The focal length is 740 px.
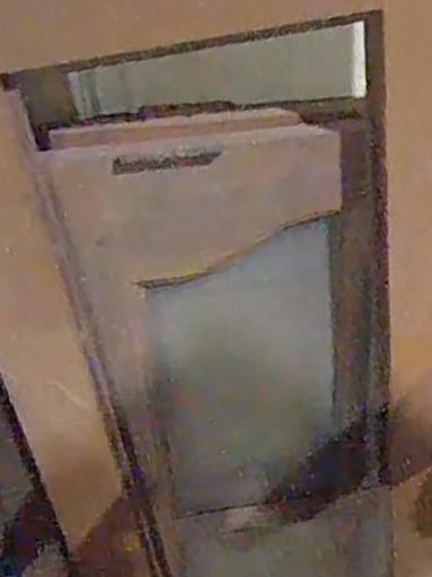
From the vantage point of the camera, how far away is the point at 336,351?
0.752 m

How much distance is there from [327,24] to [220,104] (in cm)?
13.7

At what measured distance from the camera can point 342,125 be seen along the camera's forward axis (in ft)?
2.092

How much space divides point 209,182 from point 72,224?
0.118 meters

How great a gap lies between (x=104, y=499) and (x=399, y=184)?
448 mm

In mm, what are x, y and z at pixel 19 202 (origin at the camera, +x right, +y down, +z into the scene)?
(-155, -66, 605)

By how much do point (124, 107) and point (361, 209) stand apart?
22.2cm

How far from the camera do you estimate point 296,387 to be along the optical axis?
2.515ft

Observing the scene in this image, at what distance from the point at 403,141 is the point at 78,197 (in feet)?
0.903

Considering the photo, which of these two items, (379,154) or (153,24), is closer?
(153,24)

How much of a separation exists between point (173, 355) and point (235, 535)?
0.882ft

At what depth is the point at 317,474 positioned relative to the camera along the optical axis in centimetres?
81.8

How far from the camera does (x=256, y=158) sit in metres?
0.625

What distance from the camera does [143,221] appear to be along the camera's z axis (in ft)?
2.095

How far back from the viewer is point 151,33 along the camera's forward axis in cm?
55.3

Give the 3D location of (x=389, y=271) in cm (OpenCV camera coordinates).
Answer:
(16.5, -1.5, 69.8)

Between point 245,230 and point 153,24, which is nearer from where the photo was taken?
point 153,24

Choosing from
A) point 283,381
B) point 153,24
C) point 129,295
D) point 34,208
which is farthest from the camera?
point 283,381

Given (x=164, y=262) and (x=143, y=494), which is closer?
(x=164, y=262)

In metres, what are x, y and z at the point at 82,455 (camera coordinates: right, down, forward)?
(-0.138, 0.173, 0.755)

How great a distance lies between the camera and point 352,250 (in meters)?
0.694

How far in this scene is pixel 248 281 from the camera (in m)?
0.699

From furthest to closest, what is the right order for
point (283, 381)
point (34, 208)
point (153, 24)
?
point (283, 381) > point (34, 208) > point (153, 24)
